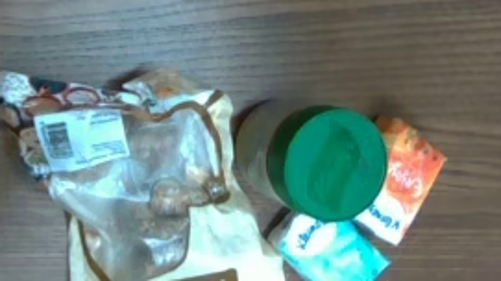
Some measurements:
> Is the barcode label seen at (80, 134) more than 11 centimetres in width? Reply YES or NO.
NO
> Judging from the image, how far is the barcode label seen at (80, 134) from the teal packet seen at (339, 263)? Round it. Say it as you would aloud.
Twenty centimetres
